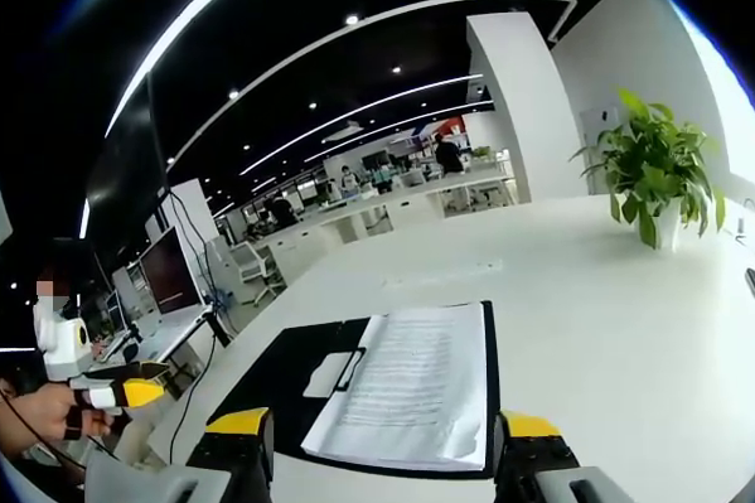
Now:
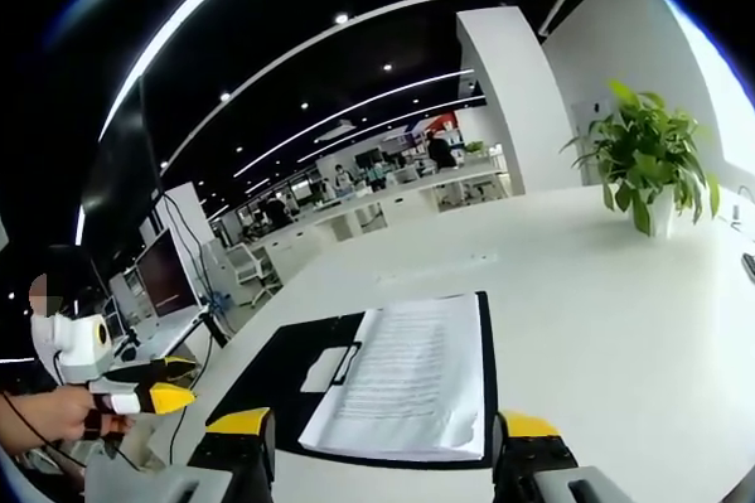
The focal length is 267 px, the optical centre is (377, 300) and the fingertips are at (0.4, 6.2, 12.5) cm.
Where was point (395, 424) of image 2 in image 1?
[398, 432]
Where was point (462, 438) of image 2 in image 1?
[464, 449]
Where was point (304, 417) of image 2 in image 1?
[307, 422]
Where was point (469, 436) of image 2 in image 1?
[472, 448]
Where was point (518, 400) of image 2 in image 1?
[520, 403]
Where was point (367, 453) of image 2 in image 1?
[370, 460]
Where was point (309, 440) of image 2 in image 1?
[312, 446]
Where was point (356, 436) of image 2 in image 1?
[359, 443]
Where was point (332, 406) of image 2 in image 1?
[335, 412]
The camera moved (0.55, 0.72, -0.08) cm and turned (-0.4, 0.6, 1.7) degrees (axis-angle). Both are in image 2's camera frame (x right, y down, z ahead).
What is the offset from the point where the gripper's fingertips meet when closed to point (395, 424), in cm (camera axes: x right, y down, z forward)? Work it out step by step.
In image 1: (398, 432)
Lens distortion: small
Corrected for the turn = (398, 432) rotated by (0.4, -0.6, -1.7) degrees = (399, 429)
Shift in y = 429 − 424 = 5 px, too small to triangulate
Estimated depth ≈ 27.0 cm
Right of the camera ≈ 2.0 cm
Down from the camera ≈ 13.6 cm
From the fingertips = (right, down, depth) − fingertips = (2.0, 13.6, 27.0) − (0.4, 6.2, 12.5) = (1.6, 7.4, 14.5) cm
Between the fingers? no
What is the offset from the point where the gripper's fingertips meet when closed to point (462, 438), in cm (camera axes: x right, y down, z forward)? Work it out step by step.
In image 1: (464, 449)
Lens distortion: too large to triangulate
Estimated depth ≈ 22.1 cm
Right of the camera ≈ 8.1 cm
Down from the camera ≈ 13.1 cm
From the fingertips = (right, down, depth) − fingertips = (8.1, 13.1, 22.1) − (0.4, 6.2, 12.5) = (7.7, 6.9, 9.6) cm
Between the fingers? no
